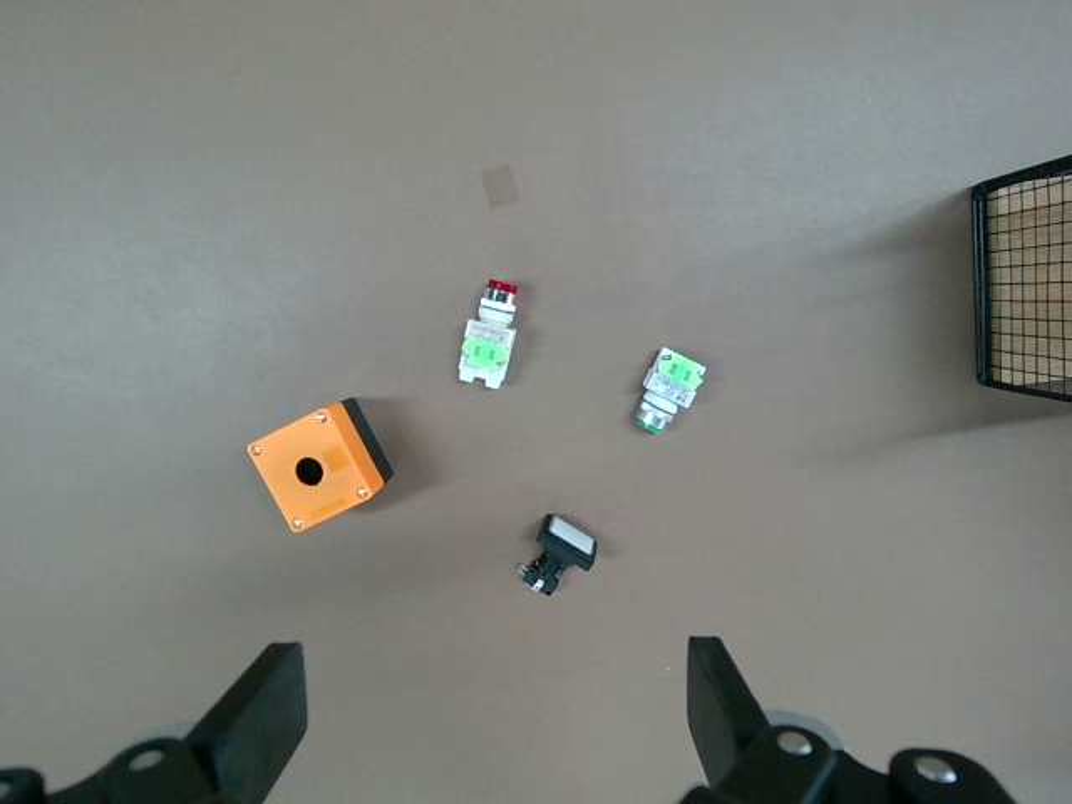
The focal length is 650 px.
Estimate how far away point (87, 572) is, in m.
0.579
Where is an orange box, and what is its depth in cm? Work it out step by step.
Position in the image: (322, 464)
Opposite edges: (270, 491), (374, 439)
Size in the image = √((374 − 270)² + (491 − 439)²) = 116 px
Real size ≈ 8.8 cm
Depth = focal length × real size ÷ size in the image = 650 × 8.8 ÷ 116 = 49.3 cm
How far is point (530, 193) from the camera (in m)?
0.510
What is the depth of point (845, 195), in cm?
50.1
